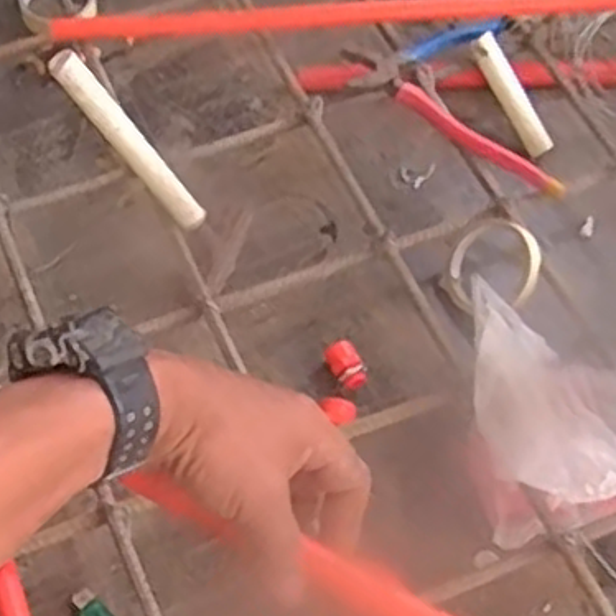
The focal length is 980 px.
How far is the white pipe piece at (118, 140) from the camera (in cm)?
83.2
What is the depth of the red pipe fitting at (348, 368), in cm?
89.2
